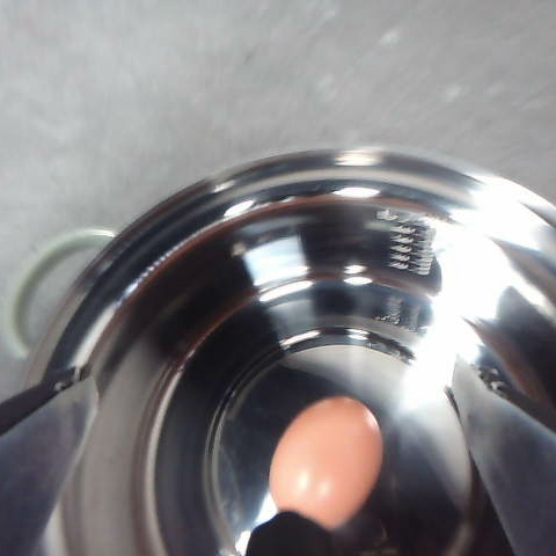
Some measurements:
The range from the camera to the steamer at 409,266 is 0.251 m.
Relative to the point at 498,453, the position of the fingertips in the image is higher.
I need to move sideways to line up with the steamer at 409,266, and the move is 0.063 m right.
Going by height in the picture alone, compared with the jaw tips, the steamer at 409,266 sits higher.
